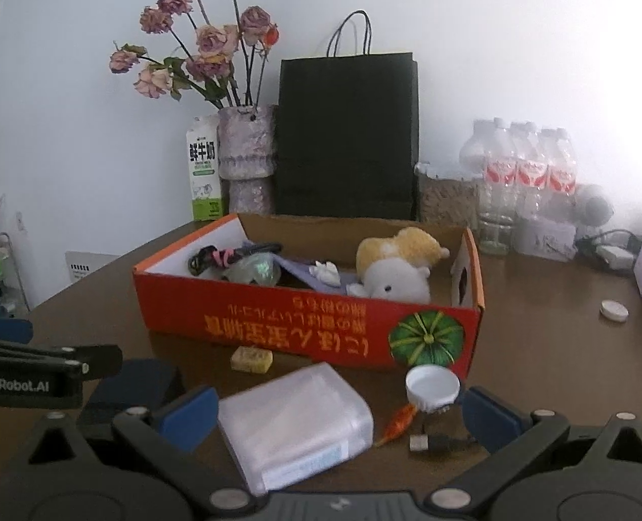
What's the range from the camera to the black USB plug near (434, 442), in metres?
That's 0.219 metres.

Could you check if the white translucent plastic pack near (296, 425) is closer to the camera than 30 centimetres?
Yes

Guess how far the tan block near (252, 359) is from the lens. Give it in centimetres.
It's roughly 31.2 centimetres from the lens.

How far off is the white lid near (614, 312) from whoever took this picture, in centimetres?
The white lid near (614, 312) sits about 36.4 centimetres away.

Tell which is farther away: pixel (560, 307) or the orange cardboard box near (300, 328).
Looks like pixel (560, 307).

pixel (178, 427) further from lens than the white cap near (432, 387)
No

